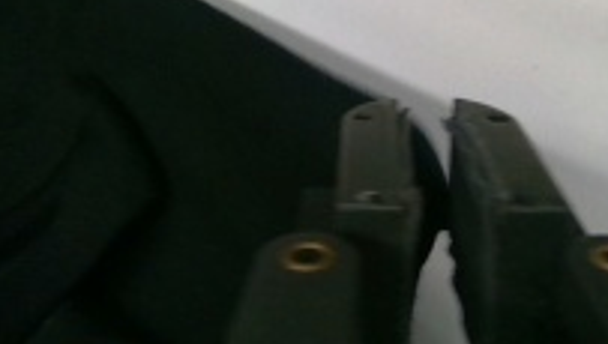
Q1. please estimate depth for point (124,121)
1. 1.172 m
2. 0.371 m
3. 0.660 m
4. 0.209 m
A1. 4

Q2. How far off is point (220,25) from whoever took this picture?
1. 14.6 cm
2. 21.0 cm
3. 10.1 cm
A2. 2

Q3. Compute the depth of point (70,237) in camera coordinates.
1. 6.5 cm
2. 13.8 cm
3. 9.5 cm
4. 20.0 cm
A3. 4

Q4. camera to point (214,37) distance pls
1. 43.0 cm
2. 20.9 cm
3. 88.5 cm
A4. 2

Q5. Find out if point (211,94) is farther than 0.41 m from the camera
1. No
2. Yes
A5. 1

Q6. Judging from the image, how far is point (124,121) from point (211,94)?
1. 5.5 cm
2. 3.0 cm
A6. 2

